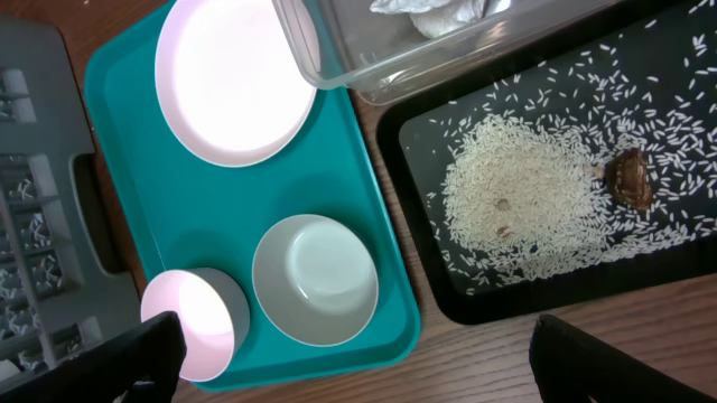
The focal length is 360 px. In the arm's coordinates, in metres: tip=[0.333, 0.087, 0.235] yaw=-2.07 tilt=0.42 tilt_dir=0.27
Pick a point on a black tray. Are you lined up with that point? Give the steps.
Black tray: at (678, 263)
Spot straight below the gripper: (436, 206)
Offset right in the image ~ 0.177 m
Offset up in the image ~ -0.031 m
Image right, in the arm's axes = (cos(yaw), sin(yaw)) = (cos(-2.07), sin(-2.07)) = (-0.479, -0.878)
Image up, in the arm's axes = (-sin(yaw), cos(yaw)) = (0.878, -0.479)
Move = offset right * image right + offset up * image up = 0.177 * (-0.479, -0.878) + (-0.031) * (0.878, -0.479) = (-0.112, -0.141) m
Goal = tip + move = (0.333, 0.087) + (-0.112, -0.141) = (0.221, -0.054) m
Distance to move = sqrt((-0.112)**2 + (-0.141)**2) = 0.180 m
Lined up (within 0.02 m)? 0.180 >= 0.02, so no
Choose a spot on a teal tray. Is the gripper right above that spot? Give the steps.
Teal tray: at (203, 207)
Spot straight below the gripper: (436, 206)
Offset right in the image ~ -0.255 m
Offset up in the image ~ -0.016 m
Image right, in the arm's axes = (cos(yaw), sin(yaw)) = (cos(-2.07), sin(-2.07)) = (-0.479, -0.878)
Image up, in the arm's axes = (-sin(yaw), cos(yaw)) = (0.878, -0.479)
Move = offset right * image right + offset up * image up = -0.255 * (-0.479, -0.878) + (-0.016) * (0.878, -0.479) = (0.108, 0.232) m
Goal = tip + move = (0.333, 0.087) + (0.108, 0.232) = (0.441, 0.319) m
Distance to move = sqrt(0.108**2 + 0.232**2) = 0.256 m
Lined up (within 0.02 m)? 0.256 >= 0.02, so no
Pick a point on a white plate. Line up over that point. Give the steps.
White plate: at (235, 93)
Spot straight below the gripper: (436, 206)
Offset right in the image ~ -0.203 m
Offset up in the image ~ 0.106 m
Image right, in the arm's axes = (cos(yaw), sin(yaw)) = (cos(-2.07), sin(-2.07)) = (-0.479, -0.878)
Image up, in the arm's axes = (-sin(yaw), cos(yaw)) = (0.878, -0.479)
Move = offset right * image right + offset up * image up = -0.203 * (-0.479, -0.878) + 0.106 * (0.878, -0.479) = (0.190, 0.127) m
Goal = tip + move = (0.333, 0.087) + (0.190, 0.127) = (0.523, 0.214) m
Distance to move = sqrt(0.190**2 + 0.127**2) = 0.229 m
Lined up to begin with (within 0.02 m)? 0.229 >= 0.02, so no
